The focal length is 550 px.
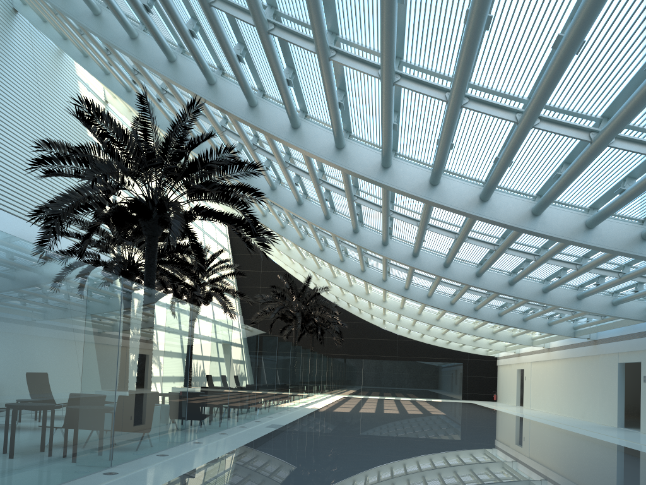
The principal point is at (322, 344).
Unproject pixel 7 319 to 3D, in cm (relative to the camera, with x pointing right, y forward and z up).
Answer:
(-310, 540, 25)

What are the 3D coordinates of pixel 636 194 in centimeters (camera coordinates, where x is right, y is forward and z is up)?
(455, 798, 219)

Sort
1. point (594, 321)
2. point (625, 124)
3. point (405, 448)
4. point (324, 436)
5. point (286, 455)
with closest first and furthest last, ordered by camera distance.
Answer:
1. point (625, 124)
2. point (286, 455)
3. point (405, 448)
4. point (324, 436)
5. point (594, 321)

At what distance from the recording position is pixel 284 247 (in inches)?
1146

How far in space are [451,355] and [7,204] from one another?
31014mm

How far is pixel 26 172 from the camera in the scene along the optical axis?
17.1 meters

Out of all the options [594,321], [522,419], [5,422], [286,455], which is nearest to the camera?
[5,422]

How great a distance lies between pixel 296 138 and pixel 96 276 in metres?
5.21

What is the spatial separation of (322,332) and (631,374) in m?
18.7

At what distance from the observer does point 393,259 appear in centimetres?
1626

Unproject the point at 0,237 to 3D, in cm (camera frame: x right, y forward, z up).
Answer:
(-309, 526, 103)

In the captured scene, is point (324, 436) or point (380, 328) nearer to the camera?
point (324, 436)

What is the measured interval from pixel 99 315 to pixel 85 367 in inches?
28.6

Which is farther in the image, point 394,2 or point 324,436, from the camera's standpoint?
point 324,436

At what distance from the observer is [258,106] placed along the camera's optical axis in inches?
418

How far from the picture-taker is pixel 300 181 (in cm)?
1564

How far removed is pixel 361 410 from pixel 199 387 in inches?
514

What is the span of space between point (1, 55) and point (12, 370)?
636 inches

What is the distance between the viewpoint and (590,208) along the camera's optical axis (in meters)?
9.89

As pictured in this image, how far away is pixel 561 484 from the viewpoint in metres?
8.01

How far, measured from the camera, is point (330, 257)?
22651 mm

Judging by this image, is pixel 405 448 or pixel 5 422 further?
pixel 405 448

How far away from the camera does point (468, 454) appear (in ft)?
35.7
